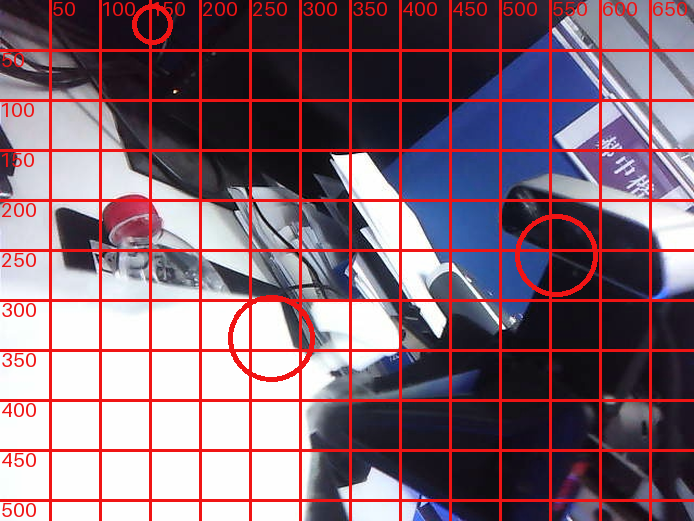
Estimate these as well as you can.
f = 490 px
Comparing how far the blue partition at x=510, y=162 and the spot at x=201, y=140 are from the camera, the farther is the blue partition at x=510, y=162.
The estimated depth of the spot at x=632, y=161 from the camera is 640 mm.
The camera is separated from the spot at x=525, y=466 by 172 mm.
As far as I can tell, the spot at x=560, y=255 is 183 mm from the camera.
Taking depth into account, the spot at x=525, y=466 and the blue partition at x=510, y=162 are 577 mm apart.
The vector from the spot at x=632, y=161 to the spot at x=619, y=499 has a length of 590 mm.
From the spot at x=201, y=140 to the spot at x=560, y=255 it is 465 mm.
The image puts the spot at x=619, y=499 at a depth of 160 mm.
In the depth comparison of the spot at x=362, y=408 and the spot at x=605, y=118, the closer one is the spot at x=362, y=408.
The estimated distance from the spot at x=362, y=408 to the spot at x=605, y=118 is 636 mm.
